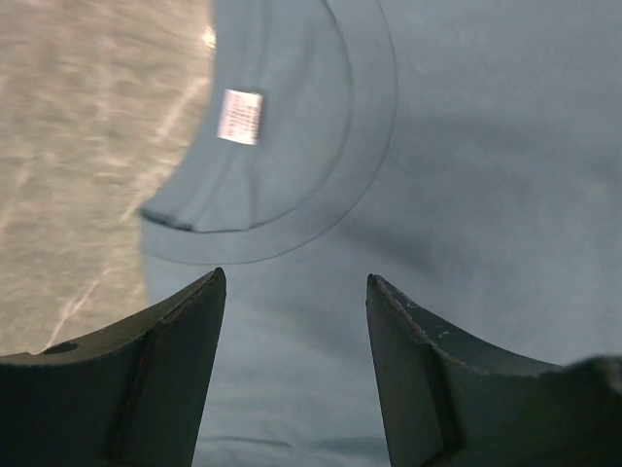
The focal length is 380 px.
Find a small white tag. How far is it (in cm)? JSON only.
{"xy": [240, 116], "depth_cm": 20.9}
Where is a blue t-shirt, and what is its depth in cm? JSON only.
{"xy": [437, 153], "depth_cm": 20.7}
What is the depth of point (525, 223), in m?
0.215
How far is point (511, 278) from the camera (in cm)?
22.6
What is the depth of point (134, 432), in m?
0.076
